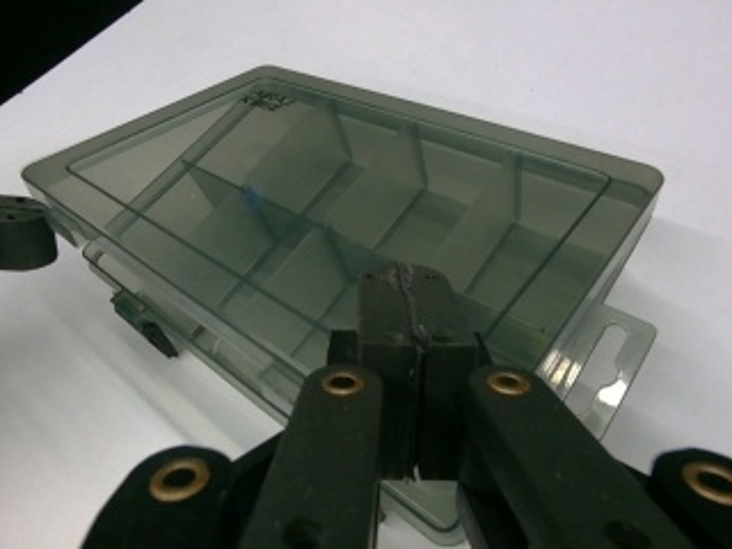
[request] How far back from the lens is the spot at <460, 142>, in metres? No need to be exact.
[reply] 0.21m
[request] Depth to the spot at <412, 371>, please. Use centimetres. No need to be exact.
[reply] 8cm
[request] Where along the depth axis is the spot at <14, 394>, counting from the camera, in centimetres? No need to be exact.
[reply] 24cm
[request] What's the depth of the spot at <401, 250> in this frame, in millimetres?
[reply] 228mm
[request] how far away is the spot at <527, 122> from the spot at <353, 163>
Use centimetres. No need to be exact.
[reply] 9cm
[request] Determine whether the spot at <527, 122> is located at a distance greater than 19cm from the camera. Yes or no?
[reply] Yes
